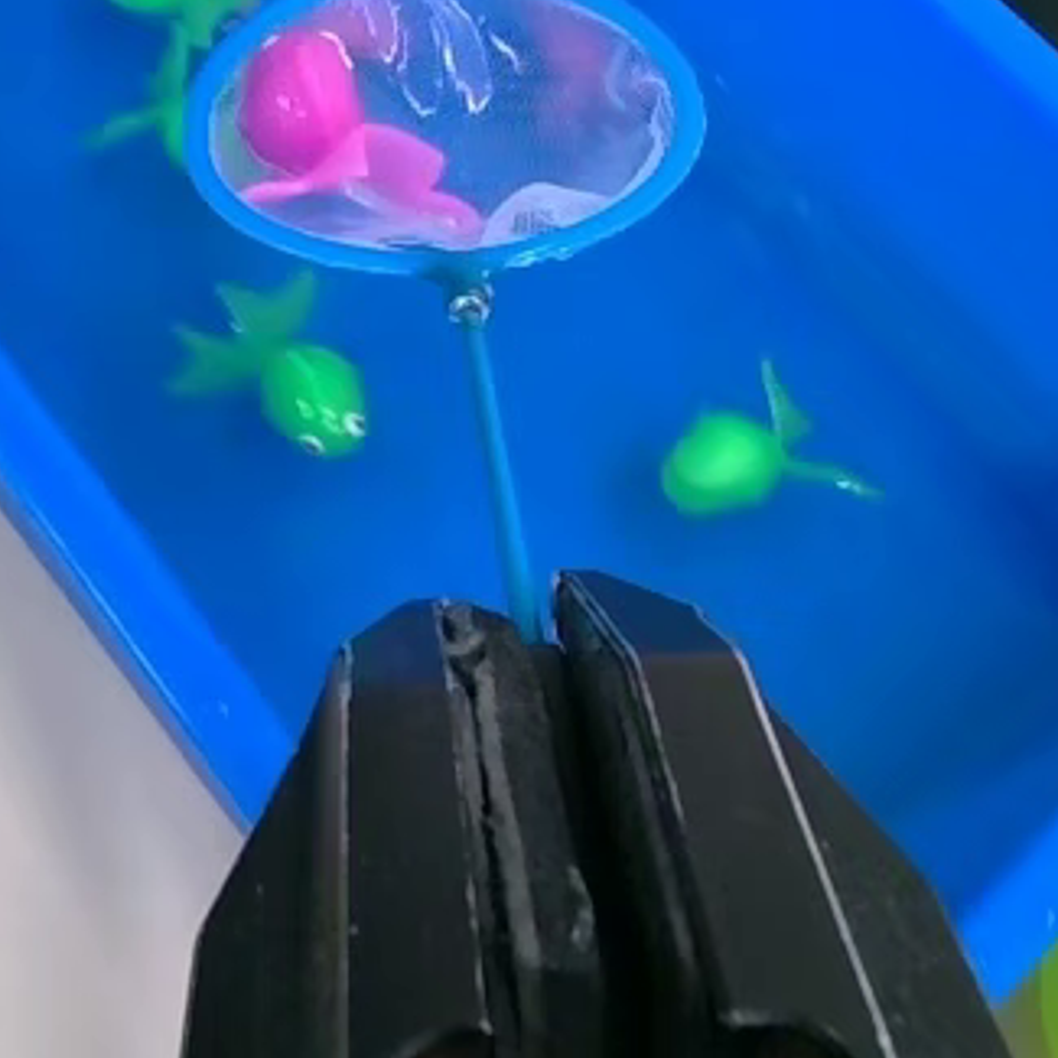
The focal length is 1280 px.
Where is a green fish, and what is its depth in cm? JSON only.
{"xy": [310, 395], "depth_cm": 23.3}
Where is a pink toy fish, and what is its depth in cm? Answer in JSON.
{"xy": [304, 122], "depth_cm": 19.1}
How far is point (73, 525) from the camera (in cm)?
17.5
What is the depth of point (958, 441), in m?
0.28
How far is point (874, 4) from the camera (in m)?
0.25
